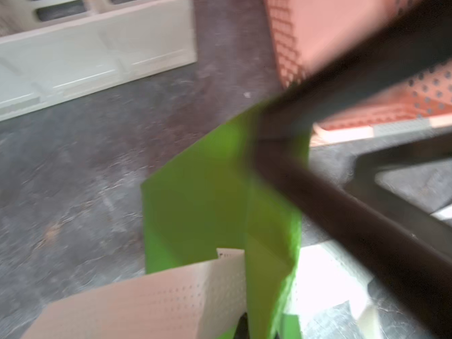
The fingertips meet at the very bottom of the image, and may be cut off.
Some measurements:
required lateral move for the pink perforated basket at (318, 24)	Right.
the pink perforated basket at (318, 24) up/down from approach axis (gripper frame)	Up 6 in.
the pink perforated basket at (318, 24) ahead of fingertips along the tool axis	13 in.
